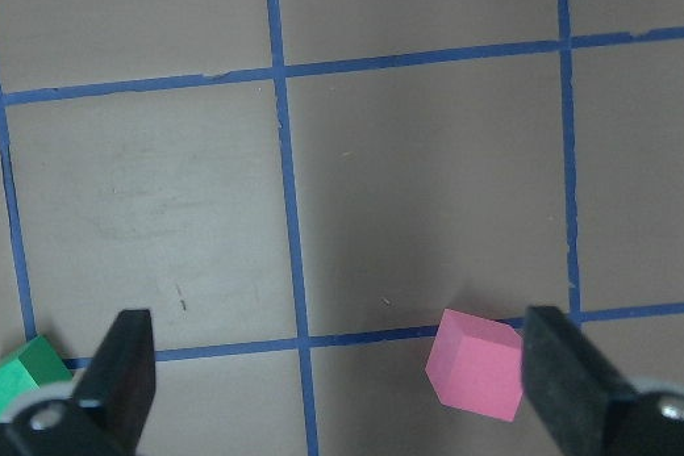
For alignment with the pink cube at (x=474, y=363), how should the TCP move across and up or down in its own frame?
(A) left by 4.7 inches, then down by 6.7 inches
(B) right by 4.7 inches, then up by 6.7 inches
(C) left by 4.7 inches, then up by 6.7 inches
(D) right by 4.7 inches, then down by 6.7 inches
(D)
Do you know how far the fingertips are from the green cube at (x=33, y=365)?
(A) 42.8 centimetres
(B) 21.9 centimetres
(A)
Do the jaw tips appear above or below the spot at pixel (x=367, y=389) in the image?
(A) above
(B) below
(A)
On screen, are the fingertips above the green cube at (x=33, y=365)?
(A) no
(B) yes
(B)
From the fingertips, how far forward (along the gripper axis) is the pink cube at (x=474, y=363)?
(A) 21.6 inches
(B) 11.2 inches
(B)
